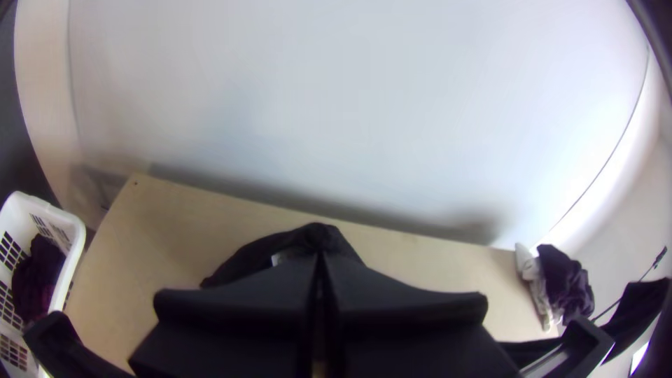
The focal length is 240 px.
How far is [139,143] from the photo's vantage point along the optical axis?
0.481m

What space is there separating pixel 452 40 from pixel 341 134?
29.6cm

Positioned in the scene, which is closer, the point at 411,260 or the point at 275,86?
the point at 275,86

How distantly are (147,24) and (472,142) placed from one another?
74.3 centimetres

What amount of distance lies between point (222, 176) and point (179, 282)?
31.3cm

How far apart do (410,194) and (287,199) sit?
316mm

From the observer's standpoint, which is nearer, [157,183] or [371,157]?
[157,183]

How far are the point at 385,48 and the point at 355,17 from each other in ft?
0.250

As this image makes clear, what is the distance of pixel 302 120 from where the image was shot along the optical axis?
45.3 cm

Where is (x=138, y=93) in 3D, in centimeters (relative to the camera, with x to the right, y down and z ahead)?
(-39.9, -22.2, 39.0)

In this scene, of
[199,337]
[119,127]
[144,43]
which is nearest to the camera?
[199,337]

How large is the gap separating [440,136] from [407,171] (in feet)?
0.380

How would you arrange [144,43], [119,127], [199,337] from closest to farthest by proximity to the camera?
[199,337], [144,43], [119,127]

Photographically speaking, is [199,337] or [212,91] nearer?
[199,337]

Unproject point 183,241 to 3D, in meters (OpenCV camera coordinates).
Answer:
(-0.219, 0.078, 0.340)

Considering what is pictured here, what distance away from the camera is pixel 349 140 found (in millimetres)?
485

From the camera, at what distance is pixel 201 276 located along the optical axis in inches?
12.29

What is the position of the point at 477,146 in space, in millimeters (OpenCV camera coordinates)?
(377, -112, 477)

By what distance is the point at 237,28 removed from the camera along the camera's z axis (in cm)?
32.4

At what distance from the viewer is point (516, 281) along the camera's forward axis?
49.1 centimetres

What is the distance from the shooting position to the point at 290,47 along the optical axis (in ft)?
1.162

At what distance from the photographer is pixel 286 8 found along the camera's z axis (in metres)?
0.304

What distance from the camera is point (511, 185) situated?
0.560 meters
